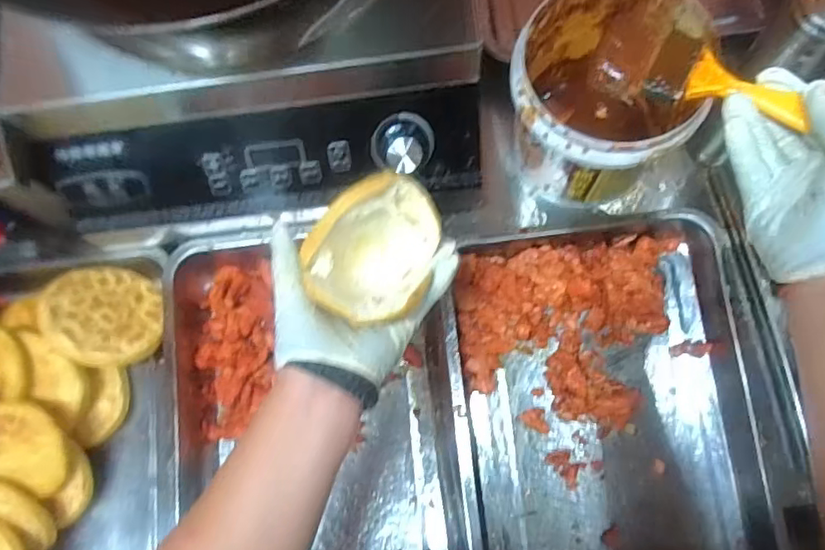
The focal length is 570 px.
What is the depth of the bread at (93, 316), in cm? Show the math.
Endpoints: (36, 316), (164, 316)
True span ≈ 13.2 cm
Span in pixels = 164 − 36 = 128 px
Distance from the camera = focal length × true span / span in pixels = 570 × 13.2 / 128 = 58.8 cm
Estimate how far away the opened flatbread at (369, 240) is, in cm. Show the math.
Endpoints: (375, 173), (375, 326)
True span ≈ 11.3 cm
Span in pixels = 326 − 173 = 153 px
Distance from the camera = focal length × true span / span in pixels = 570 × 11.3 / 153 = 42.1 cm
